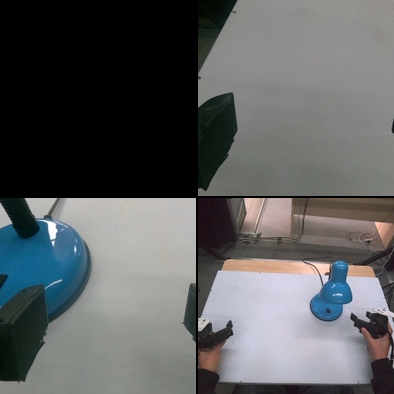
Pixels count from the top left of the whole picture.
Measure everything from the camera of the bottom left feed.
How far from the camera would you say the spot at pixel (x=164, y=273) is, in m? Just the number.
0.174

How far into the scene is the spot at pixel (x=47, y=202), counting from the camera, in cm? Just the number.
29.4

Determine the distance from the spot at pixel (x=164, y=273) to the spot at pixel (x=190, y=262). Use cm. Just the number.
2.7

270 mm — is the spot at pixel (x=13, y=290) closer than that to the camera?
yes

